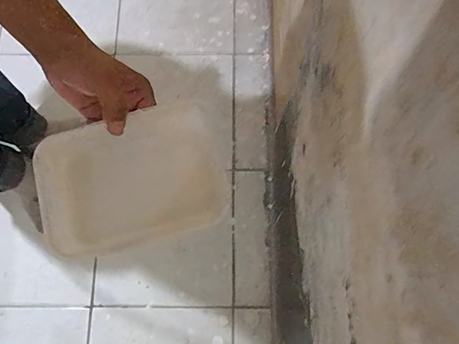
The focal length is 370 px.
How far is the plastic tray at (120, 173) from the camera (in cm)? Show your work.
Edges: (39, 205), (218, 154)
True size ~ 18.2 cm
Size in pixels = sqrt((218 - 39)**2 + (205 - 154)**2) = 186 px
Depth = focal length * true size / size in pixels = 370 * 18.2 / 186 = 36.2 cm
